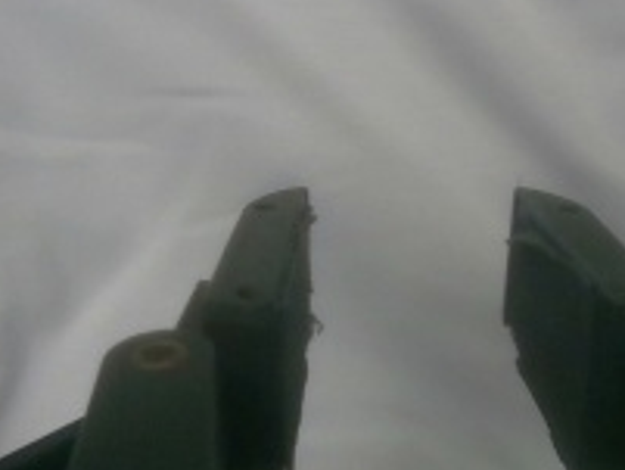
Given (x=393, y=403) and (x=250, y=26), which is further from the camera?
(x=250, y=26)

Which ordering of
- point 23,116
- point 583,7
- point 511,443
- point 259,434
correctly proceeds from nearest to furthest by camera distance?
point 259,434, point 511,443, point 583,7, point 23,116

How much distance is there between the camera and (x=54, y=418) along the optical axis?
0.159 meters

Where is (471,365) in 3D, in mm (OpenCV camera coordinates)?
(34, 28, 145)

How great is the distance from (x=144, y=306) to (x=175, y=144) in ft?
0.136

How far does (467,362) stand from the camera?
145 millimetres

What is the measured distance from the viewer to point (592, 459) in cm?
7.7

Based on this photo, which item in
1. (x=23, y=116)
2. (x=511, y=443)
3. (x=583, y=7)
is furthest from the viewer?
(x=23, y=116)

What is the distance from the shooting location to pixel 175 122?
0.575 feet

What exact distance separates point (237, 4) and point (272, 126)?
3.8cm

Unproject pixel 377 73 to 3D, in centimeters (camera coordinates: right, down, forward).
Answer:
(1.7, -4.1, 16.8)

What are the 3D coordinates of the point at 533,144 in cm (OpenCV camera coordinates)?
(5.2, -2.1, 15.4)

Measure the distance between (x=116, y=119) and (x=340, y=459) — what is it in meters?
0.102

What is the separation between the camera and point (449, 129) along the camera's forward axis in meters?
0.160

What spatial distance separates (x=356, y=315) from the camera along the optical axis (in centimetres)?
15.3

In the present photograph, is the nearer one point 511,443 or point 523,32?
point 511,443

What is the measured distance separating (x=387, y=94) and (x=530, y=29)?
0.039 metres

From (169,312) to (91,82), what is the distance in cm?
6.9

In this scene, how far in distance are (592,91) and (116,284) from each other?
0.123 meters

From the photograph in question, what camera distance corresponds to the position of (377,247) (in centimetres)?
15.6

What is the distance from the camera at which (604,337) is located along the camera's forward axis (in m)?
0.073

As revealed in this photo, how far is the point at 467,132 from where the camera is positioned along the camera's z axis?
15.9 centimetres

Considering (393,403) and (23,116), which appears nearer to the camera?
(393,403)
